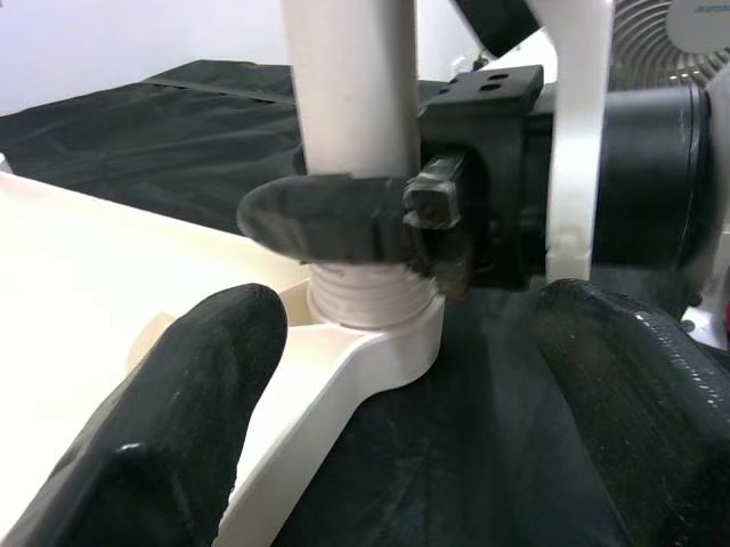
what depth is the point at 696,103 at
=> The point at 696,103 sits about 10.4 centimetres away.
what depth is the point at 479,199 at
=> The point at 479,199 sits about 11.6 centimetres away.
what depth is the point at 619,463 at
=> The point at 619,463 sits about 7.0 centimetres away.
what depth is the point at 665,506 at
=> The point at 665,506 sits about 6.1 centimetres away.
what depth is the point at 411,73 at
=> The point at 411,73 sits about 13.1 centimetres away.
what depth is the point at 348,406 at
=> The point at 348,406 sits about 17.4 centimetres away.
